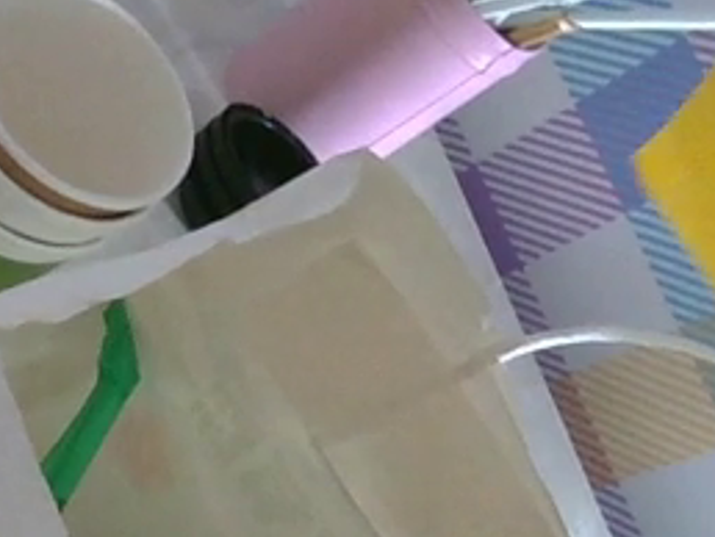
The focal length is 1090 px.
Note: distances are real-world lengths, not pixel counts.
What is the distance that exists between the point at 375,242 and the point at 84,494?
12.4cm

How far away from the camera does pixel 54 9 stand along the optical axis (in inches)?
14.17

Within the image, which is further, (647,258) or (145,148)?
(647,258)

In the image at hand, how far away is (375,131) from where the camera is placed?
626mm

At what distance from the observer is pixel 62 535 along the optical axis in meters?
0.14

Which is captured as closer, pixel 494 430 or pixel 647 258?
pixel 494 430

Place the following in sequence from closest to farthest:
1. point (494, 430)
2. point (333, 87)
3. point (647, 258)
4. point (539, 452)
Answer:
point (494, 430)
point (333, 87)
point (539, 452)
point (647, 258)

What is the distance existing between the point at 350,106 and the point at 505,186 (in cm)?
27.2

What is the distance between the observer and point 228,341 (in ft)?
0.88

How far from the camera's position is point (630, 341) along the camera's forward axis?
0.81m

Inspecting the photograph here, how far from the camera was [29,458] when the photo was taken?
0.14 metres

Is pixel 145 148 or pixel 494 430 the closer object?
pixel 494 430

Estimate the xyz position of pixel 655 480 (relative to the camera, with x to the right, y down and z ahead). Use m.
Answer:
(0.213, 0.154, 0.805)

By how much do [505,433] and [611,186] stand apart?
590 mm

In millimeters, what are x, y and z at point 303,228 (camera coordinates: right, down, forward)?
(-13, -9, 249)

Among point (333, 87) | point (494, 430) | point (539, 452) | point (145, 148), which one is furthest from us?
point (539, 452)

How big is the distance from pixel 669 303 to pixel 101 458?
0.57 metres

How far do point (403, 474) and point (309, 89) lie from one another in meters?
0.39

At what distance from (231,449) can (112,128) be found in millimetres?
133

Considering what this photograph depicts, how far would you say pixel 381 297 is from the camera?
0.817ft

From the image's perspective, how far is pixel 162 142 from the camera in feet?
1.22

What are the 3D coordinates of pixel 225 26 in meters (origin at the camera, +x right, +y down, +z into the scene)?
(-0.082, -0.147, 0.679)

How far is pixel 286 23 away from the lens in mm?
637
